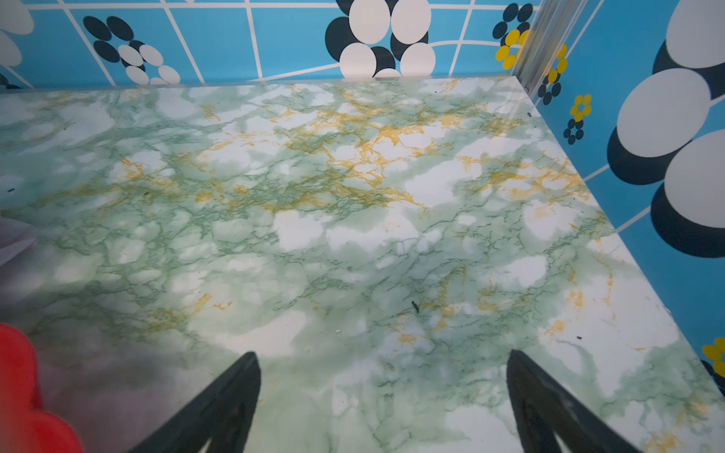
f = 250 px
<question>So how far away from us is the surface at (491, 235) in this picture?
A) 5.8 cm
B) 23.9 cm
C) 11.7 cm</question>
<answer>B</answer>
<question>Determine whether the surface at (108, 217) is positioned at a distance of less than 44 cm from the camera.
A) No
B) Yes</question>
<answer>B</answer>
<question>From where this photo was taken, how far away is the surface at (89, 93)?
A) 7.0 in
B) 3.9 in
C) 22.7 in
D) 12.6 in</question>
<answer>D</answer>
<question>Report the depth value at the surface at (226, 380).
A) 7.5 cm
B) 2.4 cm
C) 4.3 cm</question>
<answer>A</answer>
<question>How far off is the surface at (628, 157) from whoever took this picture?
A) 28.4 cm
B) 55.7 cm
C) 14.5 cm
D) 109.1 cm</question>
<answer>A</answer>
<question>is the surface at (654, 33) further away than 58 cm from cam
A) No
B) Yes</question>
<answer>A</answer>
